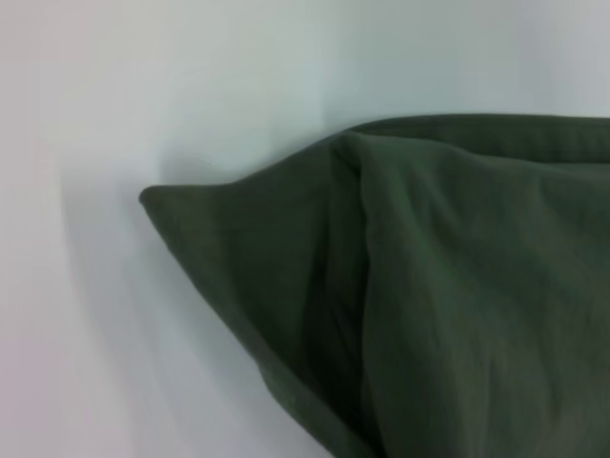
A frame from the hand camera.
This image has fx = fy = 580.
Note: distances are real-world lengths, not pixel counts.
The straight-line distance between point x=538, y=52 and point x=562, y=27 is 2.0 centimeters.
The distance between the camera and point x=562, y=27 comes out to 30.3 centimeters.
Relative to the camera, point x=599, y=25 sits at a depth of 31.1 centimeters.
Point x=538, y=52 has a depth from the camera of 29.9 centimeters.
